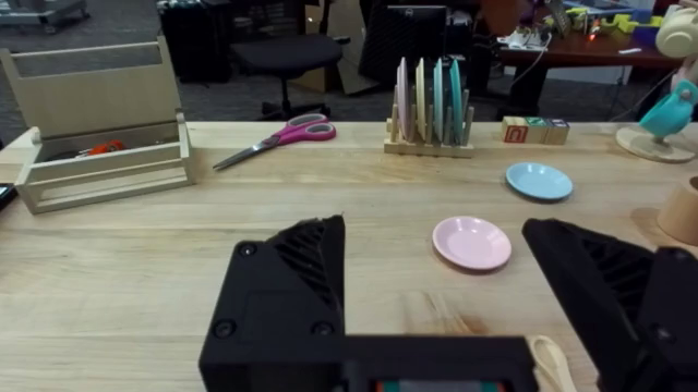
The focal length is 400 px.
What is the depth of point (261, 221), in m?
0.453
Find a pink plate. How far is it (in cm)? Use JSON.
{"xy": [473, 244], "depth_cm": 41.8}
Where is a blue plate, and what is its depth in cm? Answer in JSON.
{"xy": [534, 179], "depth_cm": 51.9}
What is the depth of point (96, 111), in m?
0.526
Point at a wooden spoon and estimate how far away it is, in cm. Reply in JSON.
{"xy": [549, 355], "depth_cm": 32.0}
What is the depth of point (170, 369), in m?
0.309
